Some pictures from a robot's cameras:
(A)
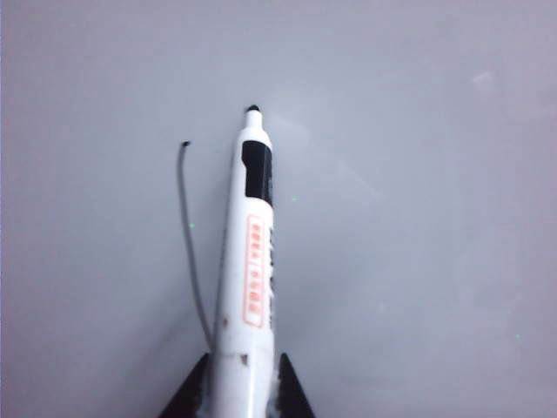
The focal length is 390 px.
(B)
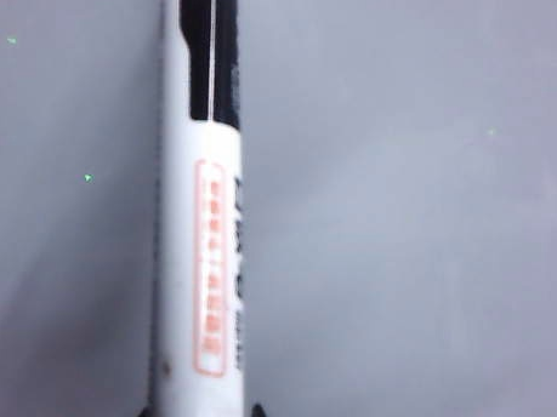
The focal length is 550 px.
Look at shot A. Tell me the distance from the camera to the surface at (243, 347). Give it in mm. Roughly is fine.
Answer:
111
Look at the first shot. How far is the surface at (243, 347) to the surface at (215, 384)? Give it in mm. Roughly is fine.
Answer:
34
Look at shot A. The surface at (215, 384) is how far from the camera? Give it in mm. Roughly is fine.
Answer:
77
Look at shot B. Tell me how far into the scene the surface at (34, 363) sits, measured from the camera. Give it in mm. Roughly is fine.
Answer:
205
